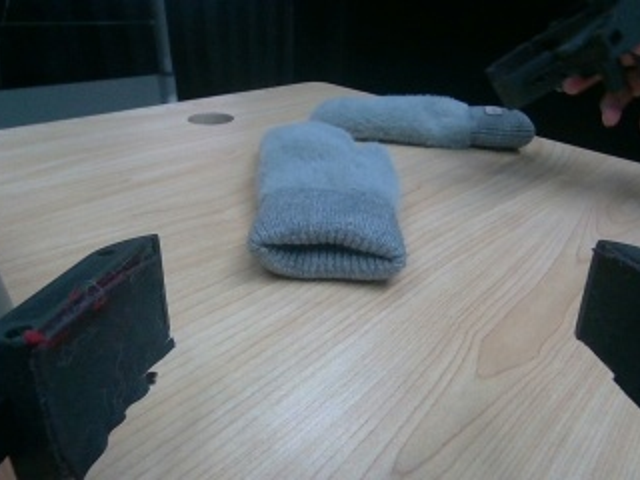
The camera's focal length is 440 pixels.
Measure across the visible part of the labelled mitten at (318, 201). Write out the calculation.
Real span ~ 8.3 cm
Edges: (259, 201), (397, 201)
Span in the image = 397 - 259 = 138 px
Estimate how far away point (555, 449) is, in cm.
15.1
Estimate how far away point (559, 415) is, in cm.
16.4
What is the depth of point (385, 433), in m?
0.155
